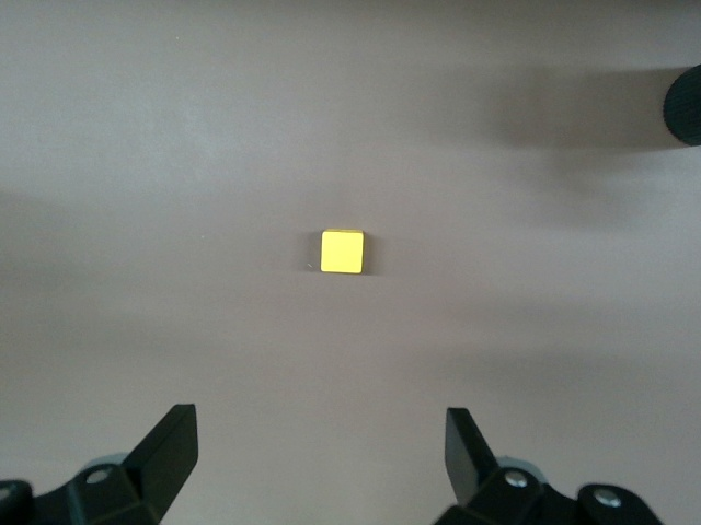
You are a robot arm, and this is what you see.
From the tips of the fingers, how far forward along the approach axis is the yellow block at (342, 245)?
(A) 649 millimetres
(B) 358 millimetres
(B) 358 millimetres
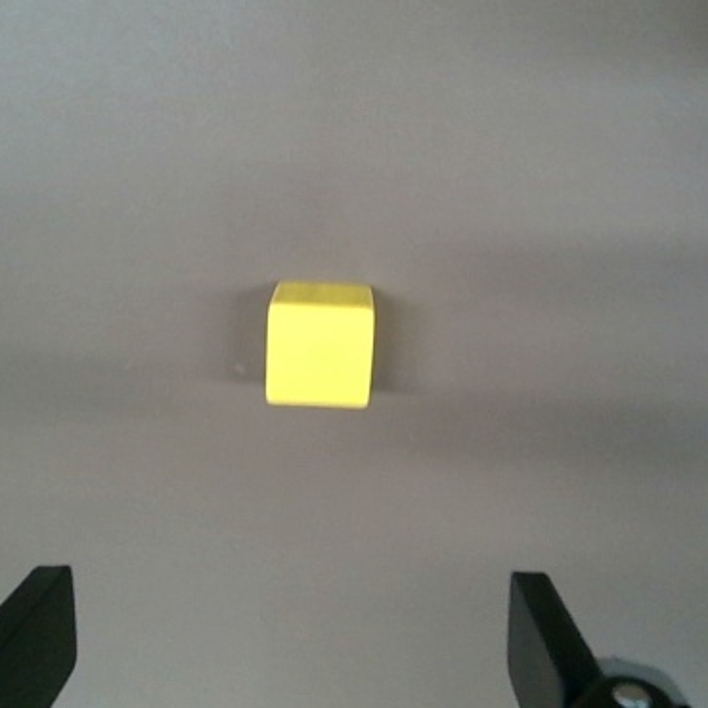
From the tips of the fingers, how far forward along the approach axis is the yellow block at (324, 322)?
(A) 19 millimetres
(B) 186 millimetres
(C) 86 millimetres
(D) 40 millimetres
(B) 186 millimetres
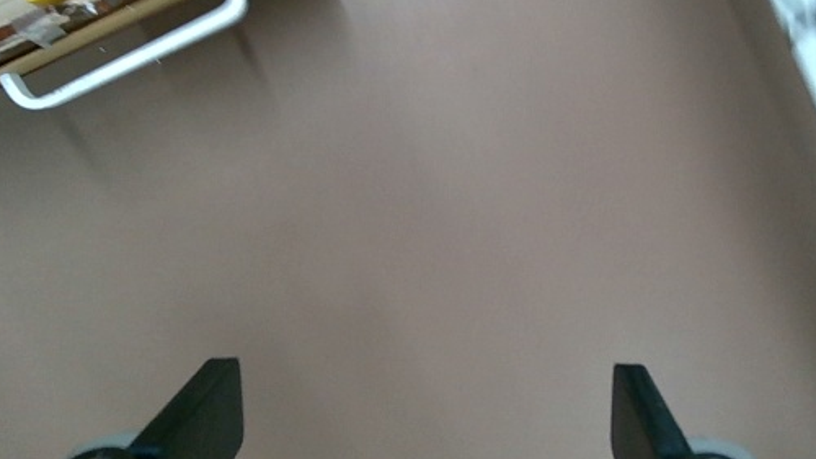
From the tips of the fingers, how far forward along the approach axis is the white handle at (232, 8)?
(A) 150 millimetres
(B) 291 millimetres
(B) 291 millimetres
